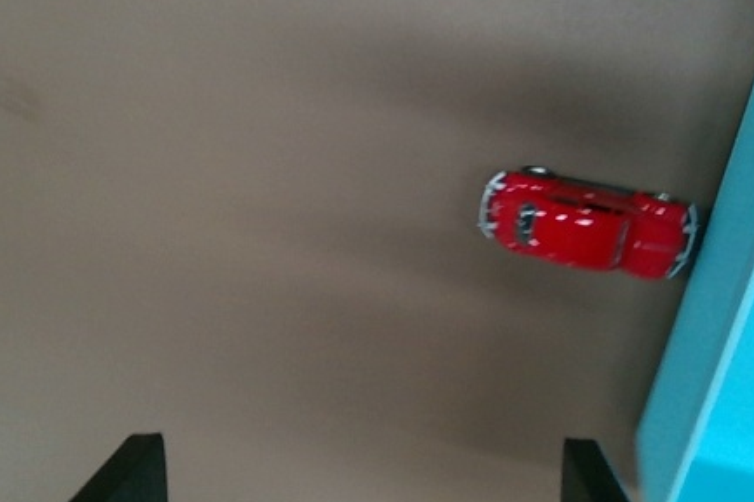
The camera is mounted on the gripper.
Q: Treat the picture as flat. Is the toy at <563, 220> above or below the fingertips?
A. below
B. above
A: B.
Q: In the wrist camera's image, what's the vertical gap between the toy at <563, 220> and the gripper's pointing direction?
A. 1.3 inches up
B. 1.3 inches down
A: A.
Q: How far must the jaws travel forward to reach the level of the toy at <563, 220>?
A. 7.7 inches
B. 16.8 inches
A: A.
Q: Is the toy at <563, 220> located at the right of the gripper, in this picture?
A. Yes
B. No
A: A.
